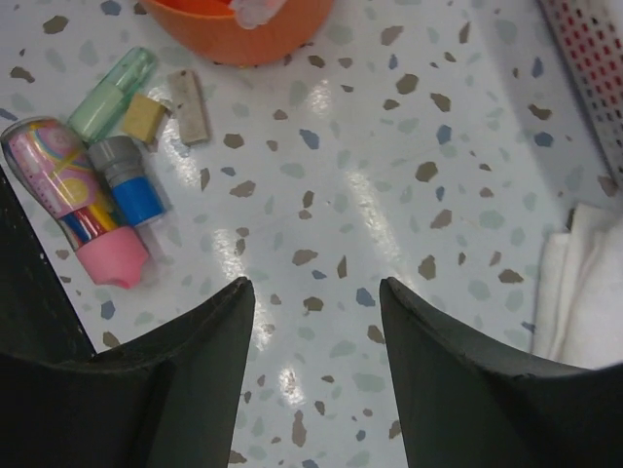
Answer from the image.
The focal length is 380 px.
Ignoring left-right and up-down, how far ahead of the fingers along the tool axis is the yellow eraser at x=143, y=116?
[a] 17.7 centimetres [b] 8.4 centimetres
a
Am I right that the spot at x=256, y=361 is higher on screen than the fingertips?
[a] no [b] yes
a
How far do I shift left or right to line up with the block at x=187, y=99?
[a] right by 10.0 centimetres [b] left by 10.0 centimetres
b
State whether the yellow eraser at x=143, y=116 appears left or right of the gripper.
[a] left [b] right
a
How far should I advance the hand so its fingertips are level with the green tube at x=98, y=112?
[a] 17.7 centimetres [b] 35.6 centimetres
a
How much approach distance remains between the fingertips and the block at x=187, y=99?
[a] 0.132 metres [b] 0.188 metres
b
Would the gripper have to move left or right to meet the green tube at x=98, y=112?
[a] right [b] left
b
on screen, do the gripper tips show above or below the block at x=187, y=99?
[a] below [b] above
a
